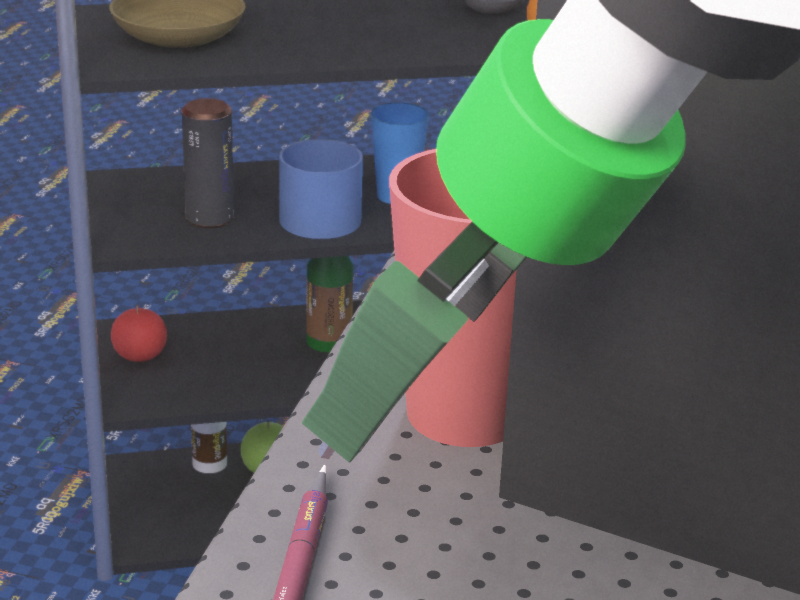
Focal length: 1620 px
Prompt: From the camera, how far is the surface at [218, 278] in centimetres?
Response: 253.2cm

Prompt: For the surface at [711, 423] and the surface at [682, 6], whose distance to the camera is larger?
Response: The surface at [711, 423]

Prompt: Give me the range from the camera to the surface at [633, 10]. In centimetres, please.
Response: 39.8cm

Prompt: What is the depth value of the surface at [423, 223] in centimetres?
Response: 64.4cm

